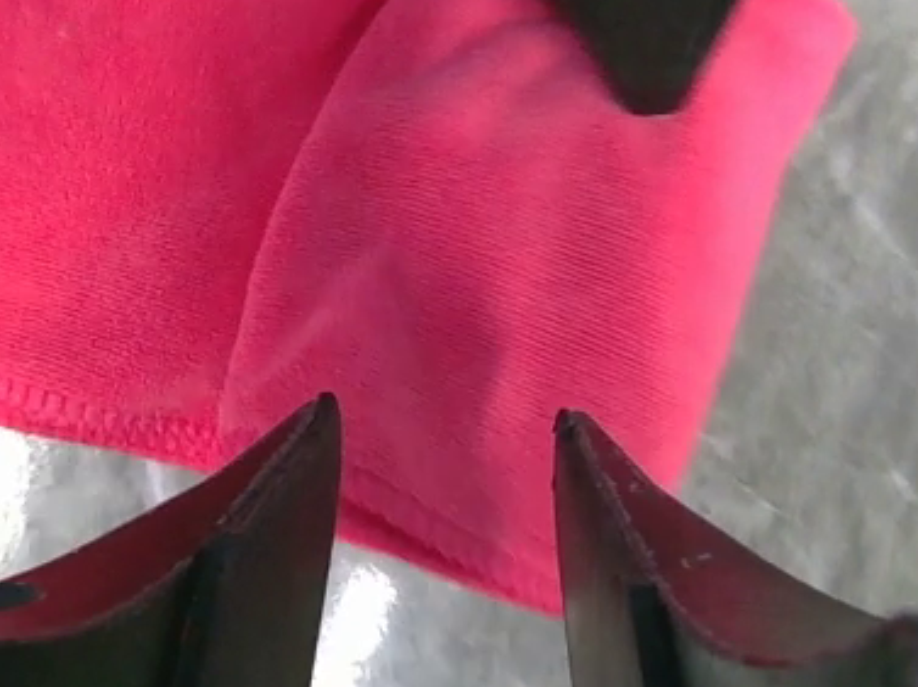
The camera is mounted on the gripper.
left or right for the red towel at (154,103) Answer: left
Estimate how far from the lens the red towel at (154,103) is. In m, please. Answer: 0.190
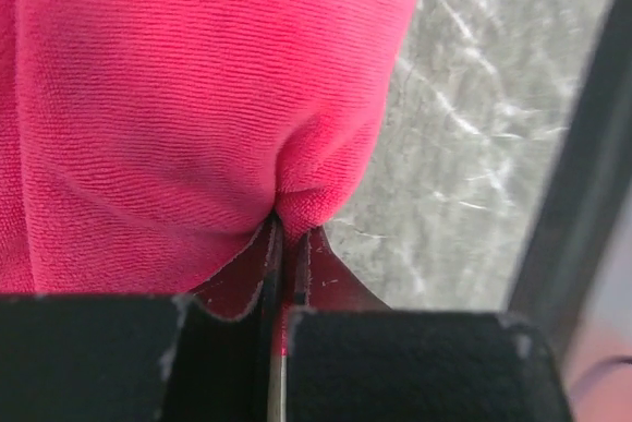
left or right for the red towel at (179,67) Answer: left
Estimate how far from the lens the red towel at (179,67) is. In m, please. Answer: 0.098
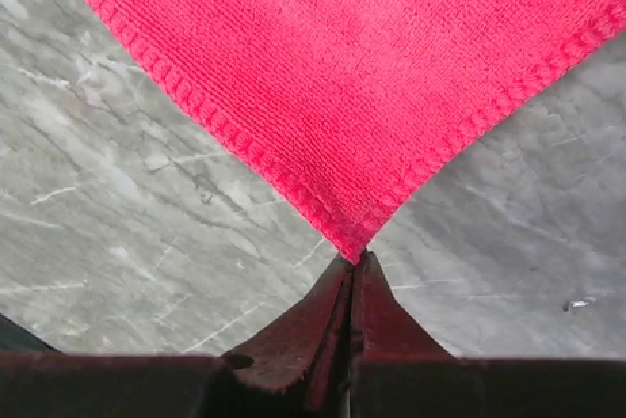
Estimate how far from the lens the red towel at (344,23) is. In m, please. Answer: 0.127
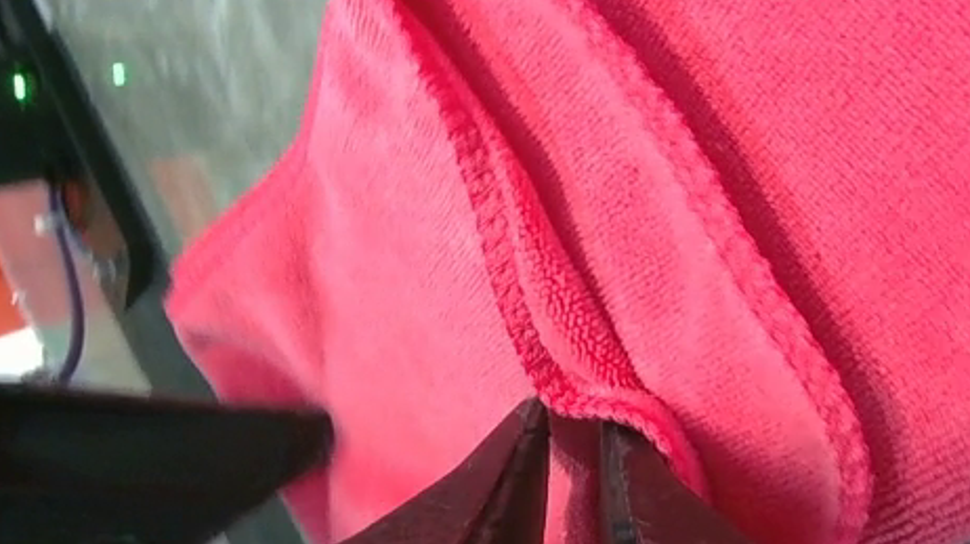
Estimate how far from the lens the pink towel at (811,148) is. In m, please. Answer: 0.103
